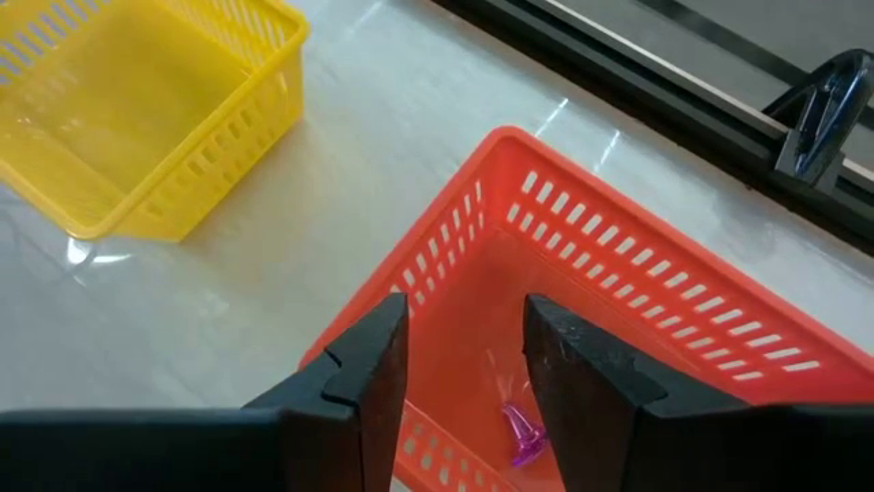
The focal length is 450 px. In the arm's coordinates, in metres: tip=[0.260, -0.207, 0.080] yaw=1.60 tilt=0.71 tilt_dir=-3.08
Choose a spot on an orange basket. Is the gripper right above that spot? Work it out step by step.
Orange basket: pixel (611, 196)
Spot straight below the gripper: (466, 357)
Offset right in the picture ≈ 0.047 m
Offset up in the picture ≈ 0.047 m
Picture right, in the arm's axes = (cos(yaw), sin(yaw)) = (cos(1.60), sin(1.60)) = (-0.029, 1.000)
Picture up, in the arm's axes = (-sin(yaw), cos(yaw)) = (-1.000, -0.029)
Move = offset right × picture right + offset up × picture up = 0.047 × (-0.029, 1.000) + 0.047 × (-1.000, -0.029) = (-0.048, 0.046) m
Goal = tip + move = (0.260, -0.207) + (-0.048, 0.046) = (0.212, -0.161) m
Length of the move = √((-0.048)² + 0.046²) = 0.066 m
Lined up (within 0.02 m)? 0.066 ≥ 0.02, so no
